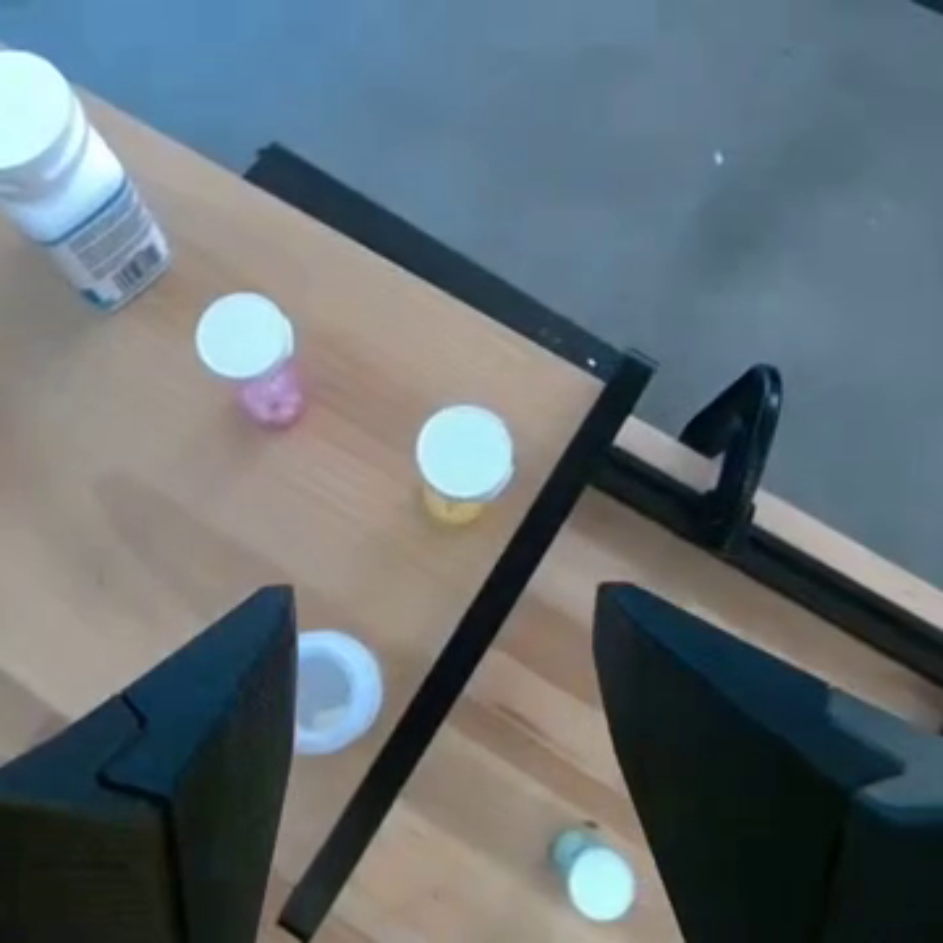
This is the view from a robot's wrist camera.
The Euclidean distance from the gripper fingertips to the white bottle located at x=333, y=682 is 121 millimeters.
